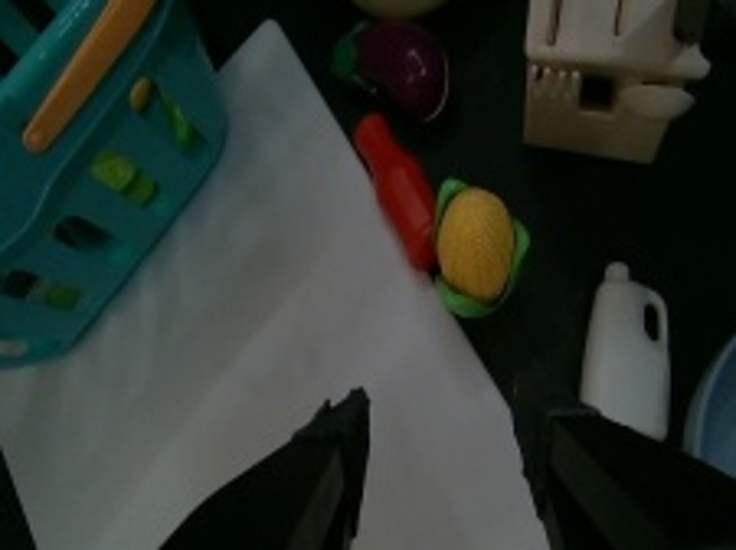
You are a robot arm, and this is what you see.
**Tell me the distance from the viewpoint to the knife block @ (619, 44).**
About 17.7 cm.

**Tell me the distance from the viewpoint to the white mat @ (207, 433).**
About 27.9 cm.

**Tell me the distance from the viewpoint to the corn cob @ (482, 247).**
About 20.9 cm.

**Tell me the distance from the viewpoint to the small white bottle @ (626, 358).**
About 22.3 cm.

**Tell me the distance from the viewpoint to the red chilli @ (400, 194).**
About 25.3 cm.

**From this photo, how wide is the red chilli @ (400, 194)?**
About 2.5 cm.

